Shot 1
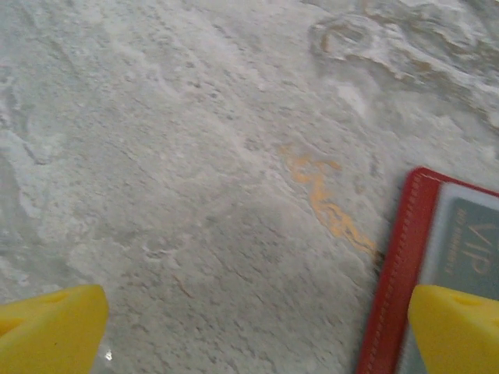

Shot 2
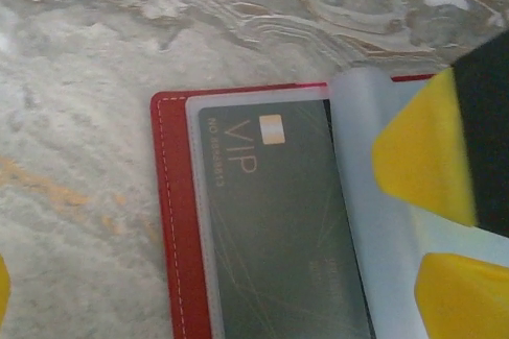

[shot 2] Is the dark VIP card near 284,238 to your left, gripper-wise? No.
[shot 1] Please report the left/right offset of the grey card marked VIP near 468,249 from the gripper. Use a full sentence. The left-right offset of the grey card marked VIP near 468,249 with respect to the end effector is 8.3cm right.
